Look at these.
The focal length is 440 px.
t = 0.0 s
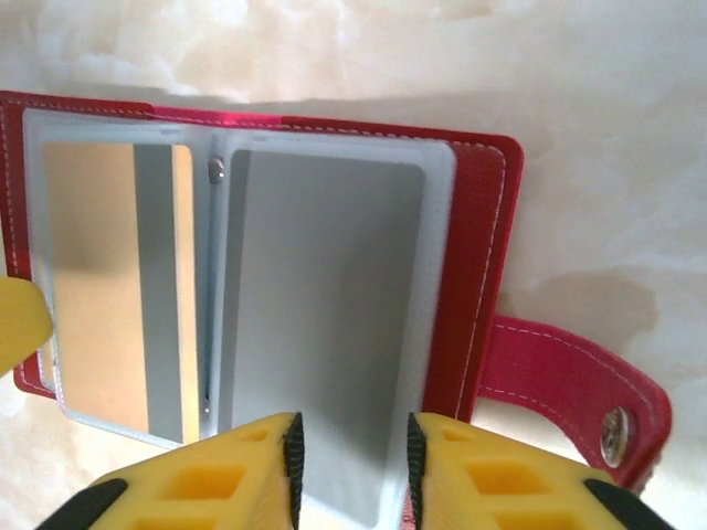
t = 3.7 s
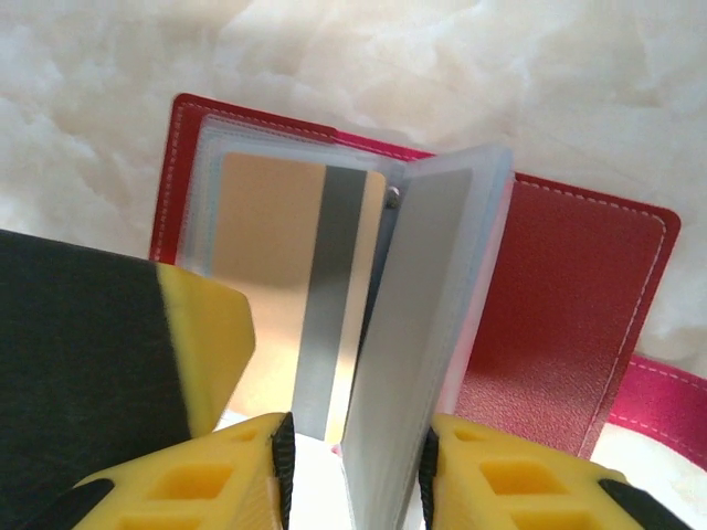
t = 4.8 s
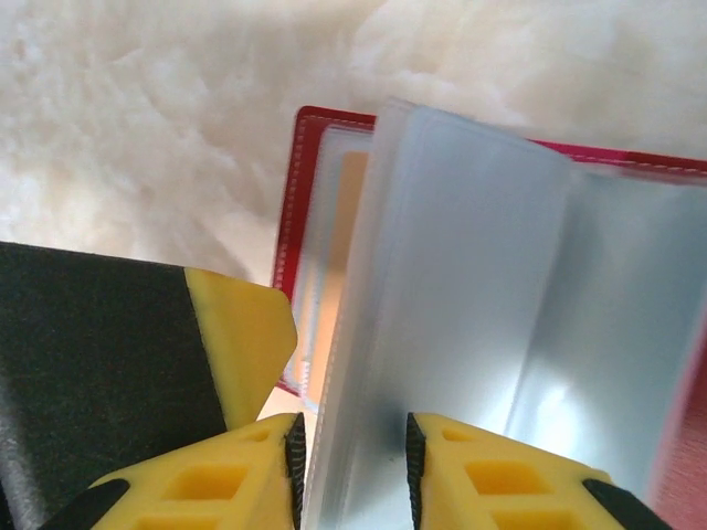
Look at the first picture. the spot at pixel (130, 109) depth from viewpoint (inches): 5
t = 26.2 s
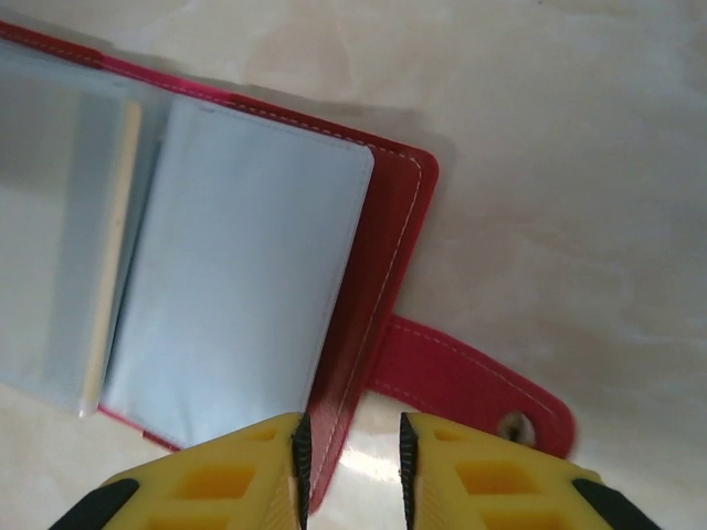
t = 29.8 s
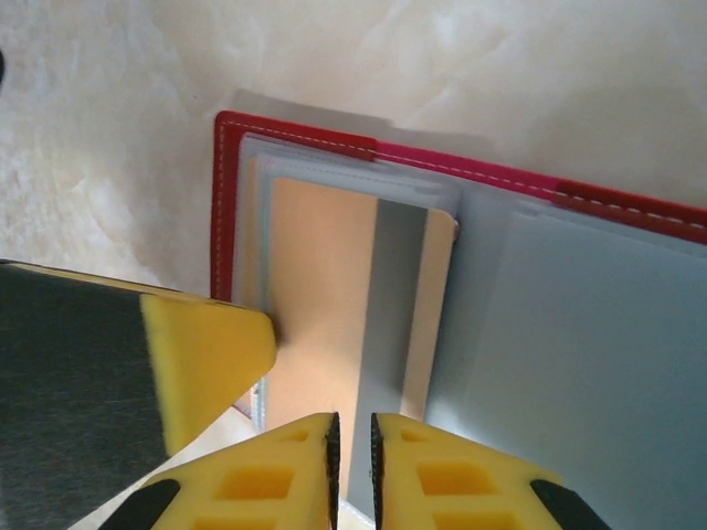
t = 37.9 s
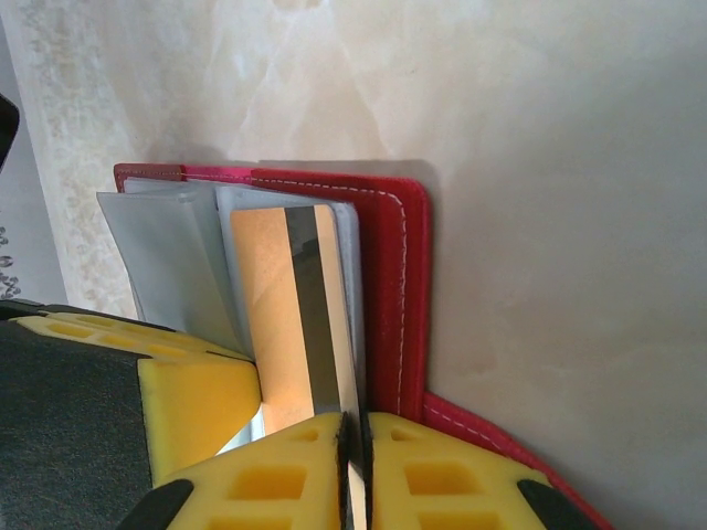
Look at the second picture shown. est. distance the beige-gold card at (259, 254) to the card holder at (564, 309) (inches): 4
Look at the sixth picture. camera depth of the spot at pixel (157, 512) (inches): 2
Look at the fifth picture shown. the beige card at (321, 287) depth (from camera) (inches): 5
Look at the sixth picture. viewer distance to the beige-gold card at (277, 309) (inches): 4
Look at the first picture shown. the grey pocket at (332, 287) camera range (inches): 4
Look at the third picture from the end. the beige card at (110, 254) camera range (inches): 5
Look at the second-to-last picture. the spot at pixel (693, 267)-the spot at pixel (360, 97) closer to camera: spot at pixel (693, 267)
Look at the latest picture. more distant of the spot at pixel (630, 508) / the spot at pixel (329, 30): spot at pixel (329, 30)
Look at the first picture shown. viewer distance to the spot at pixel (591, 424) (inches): 4
